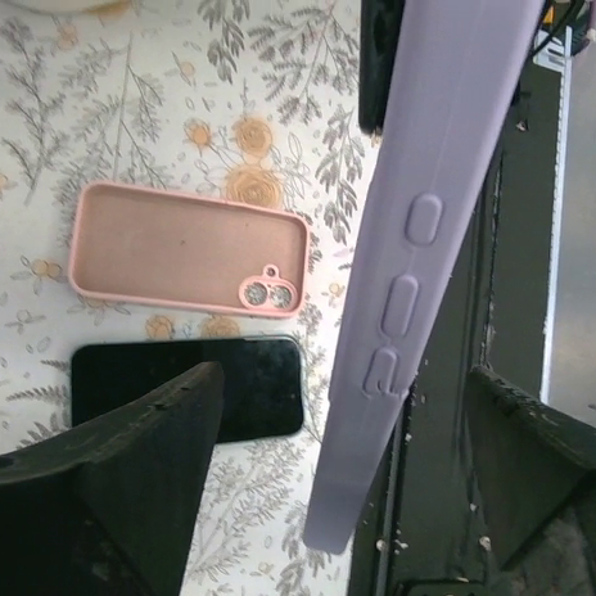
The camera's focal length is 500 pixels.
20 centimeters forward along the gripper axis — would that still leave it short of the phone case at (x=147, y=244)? No
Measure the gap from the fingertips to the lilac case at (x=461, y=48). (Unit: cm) 11.3
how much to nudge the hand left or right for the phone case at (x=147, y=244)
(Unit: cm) left: 13.1
